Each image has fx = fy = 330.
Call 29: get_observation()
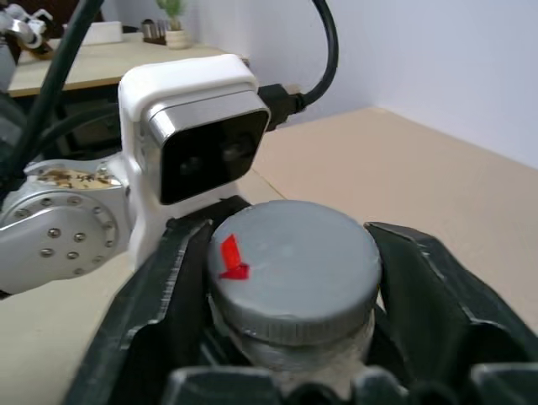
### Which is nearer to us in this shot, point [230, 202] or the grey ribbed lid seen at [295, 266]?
That would be the grey ribbed lid seen at [295, 266].

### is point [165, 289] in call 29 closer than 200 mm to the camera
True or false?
true

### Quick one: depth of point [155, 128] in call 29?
Roughly 101 mm.

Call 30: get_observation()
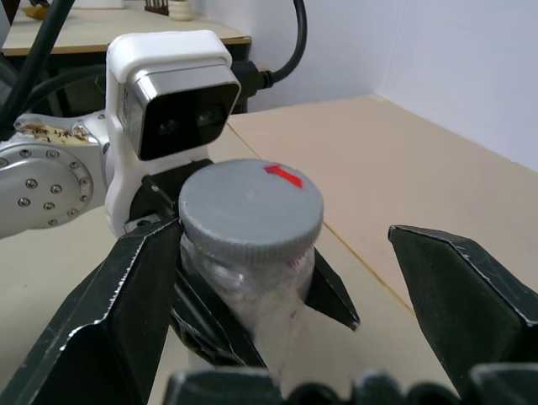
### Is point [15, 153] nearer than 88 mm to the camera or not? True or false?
false

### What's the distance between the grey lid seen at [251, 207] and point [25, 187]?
Around 142 mm.

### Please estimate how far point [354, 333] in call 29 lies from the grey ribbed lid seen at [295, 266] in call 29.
Straight line: 21 mm.

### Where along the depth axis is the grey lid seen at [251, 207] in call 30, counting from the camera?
I'd estimate 103 mm.

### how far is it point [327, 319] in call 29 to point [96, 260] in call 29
My estimate is 142 mm.

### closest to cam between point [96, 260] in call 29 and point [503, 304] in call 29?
Should be point [503, 304] in call 29.

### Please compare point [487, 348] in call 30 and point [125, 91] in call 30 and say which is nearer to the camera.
Pretty sure it's point [487, 348] in call 30.

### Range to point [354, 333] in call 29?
Approximately 80 mm.

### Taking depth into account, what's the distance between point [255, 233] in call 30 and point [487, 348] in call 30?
58 mm or so.

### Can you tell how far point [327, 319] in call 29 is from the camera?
74 mm from the camera.

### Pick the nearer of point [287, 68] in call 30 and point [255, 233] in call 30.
It's point [255, 233] in call 30.

